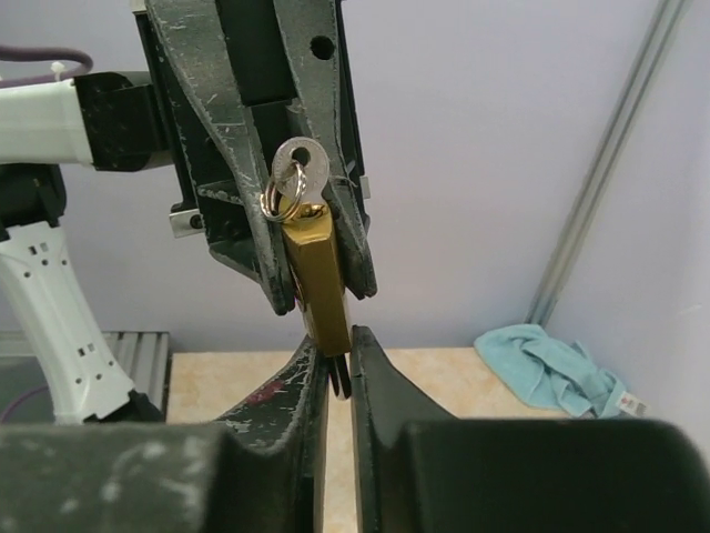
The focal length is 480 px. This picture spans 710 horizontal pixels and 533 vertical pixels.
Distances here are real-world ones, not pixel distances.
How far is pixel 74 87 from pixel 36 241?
0.195m

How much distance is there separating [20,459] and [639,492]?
41 mm

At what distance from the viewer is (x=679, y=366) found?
2.396 feet

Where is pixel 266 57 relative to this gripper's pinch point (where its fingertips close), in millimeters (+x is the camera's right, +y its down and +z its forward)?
(-26, -92, 14)

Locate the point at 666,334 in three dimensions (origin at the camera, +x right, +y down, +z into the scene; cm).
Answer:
(49.6, 10.9, 75.6)

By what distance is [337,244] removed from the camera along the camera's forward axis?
11.9cm

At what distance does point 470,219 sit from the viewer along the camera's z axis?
2.824 ft

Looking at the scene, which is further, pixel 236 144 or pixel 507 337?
pixel 507 337

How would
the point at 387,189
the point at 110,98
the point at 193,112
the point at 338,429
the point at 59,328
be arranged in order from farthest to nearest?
the point at 387,189
the point at 59,328
the point at 110,98
the point at 193,112
the point at 338,429

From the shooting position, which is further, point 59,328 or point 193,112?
point 59,328

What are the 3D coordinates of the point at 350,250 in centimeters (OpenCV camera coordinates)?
(-0.1, -0.4, 11.8)

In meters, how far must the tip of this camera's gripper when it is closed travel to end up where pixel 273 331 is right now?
0.746

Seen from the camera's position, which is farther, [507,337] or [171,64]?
[507,337]

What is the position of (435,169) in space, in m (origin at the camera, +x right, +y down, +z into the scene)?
(0.133, -0.160, 0.791)

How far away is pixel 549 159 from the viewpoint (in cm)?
84.0

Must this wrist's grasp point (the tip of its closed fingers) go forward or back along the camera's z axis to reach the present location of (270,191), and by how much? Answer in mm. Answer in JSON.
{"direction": "back", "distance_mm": 35}

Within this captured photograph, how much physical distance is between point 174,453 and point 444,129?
778 mm

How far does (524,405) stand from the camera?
0.824 m

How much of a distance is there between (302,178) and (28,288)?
0.430 metres

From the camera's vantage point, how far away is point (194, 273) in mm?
777

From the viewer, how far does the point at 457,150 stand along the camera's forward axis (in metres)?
0.784

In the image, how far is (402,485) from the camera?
0.037 metres

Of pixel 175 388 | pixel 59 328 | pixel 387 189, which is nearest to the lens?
pixel 59 328

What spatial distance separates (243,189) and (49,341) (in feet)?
1.372

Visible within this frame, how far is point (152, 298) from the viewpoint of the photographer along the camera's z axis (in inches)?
30.70

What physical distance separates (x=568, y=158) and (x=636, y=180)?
11.6 centimetres

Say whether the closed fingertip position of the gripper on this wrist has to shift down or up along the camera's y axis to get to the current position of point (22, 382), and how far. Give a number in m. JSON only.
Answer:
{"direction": "down", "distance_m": 0.142}
